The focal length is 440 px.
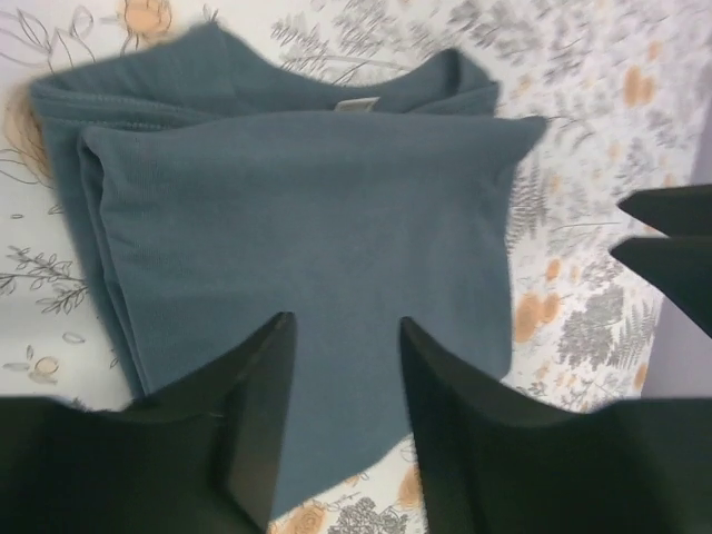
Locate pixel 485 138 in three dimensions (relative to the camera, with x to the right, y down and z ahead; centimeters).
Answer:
(8.1, -7.8, 25.6)

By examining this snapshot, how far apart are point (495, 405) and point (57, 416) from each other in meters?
0.063

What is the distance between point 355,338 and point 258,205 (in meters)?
0.092

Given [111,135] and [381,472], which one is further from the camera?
[381,472]

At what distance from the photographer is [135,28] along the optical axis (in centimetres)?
17.0

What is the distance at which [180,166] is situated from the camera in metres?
0.160

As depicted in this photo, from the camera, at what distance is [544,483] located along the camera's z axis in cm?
4.3

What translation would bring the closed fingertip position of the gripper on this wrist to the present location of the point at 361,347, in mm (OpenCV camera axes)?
(9, 24, 89)

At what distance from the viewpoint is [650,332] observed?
612 mm

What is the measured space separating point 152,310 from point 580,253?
410 mm

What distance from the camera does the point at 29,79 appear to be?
153mm

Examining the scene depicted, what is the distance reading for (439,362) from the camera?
0.099m

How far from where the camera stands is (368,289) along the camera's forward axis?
0.761 feet

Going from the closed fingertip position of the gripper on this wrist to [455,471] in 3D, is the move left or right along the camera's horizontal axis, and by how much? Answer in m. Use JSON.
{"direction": "right", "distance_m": 0.017}

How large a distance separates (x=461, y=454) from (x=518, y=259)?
1.101 feet

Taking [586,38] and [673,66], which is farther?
[673,66]

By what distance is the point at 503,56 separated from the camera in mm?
307

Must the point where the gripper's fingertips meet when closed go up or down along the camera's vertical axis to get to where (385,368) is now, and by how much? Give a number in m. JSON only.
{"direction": "down", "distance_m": 0.039}

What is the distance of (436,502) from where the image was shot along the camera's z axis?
7.9 centimetres

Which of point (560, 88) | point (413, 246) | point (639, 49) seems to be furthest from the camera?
point (639, 49)

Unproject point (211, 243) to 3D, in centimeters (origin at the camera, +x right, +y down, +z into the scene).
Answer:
(-5.4, -1.1, 17.3)

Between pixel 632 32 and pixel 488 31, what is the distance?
227 millimetres

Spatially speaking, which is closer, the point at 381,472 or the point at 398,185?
the point at 398,185

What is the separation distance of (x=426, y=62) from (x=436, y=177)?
75 mm

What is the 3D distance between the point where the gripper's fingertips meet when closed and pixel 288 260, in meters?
0.058

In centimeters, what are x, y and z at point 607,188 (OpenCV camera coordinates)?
(26.9, -8.5, 44.5)

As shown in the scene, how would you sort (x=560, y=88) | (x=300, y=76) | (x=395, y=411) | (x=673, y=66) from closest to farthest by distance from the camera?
(x=300, y=76)
(x=395, y=411)
(x=560, y=88)
(x=673, y=66)
